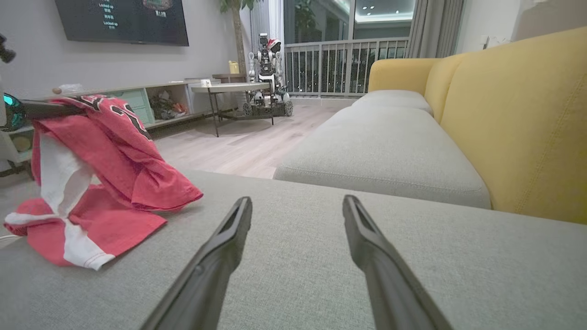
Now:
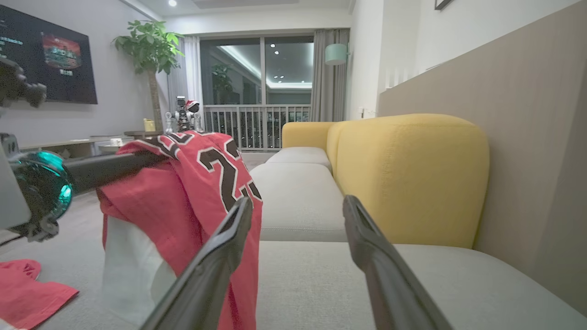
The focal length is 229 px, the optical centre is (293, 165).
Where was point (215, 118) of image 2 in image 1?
[296, 59]
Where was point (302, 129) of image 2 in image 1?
[396, 68]
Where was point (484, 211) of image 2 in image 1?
out of view
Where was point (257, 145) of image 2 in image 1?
[337, 89]
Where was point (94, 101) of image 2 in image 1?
[186, 43]
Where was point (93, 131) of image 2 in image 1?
[186, 73]
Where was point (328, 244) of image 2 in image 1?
[462, 209]
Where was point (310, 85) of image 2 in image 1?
[408, 14]
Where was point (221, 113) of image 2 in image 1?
[302, 54]
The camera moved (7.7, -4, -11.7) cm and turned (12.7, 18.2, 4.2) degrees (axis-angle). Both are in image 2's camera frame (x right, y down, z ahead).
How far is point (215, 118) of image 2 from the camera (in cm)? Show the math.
Same point in image 1: (296, 59)
Lens distortion: small
Corrected for the turn = (296, 59) rotated by (-12.7, -18.2, -4.2) degrees = (217, 115)
Disparity in y = 115 - 118 = -3 px, too small to triangulate
Depth ≈ 427.7 cm
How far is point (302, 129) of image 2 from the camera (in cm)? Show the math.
Same point in image 1: (396, 68)
Lens distortion: small
Corrected for the turn = (396, 68) rotated by (-12.7, -18.2, -4.2) degrees = (309, 125)
Disparity in x = 309 - 302 = 7 px, too small to triangulate
Depth ≈ 302.5 cm
